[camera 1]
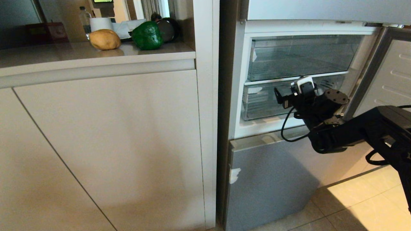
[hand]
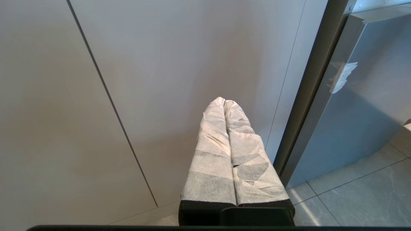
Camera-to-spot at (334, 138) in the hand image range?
about 79.4 cm
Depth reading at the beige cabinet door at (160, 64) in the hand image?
about 43.1 cm
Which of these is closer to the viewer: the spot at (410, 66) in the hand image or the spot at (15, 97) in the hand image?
the spot at (15, 97) in the hand image
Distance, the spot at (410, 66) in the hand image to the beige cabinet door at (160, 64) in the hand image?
about 74.2 cm
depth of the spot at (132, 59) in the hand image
about 40.3 cm
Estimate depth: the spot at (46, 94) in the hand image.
about 38.6 cm
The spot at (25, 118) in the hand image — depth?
about 40.2 cm
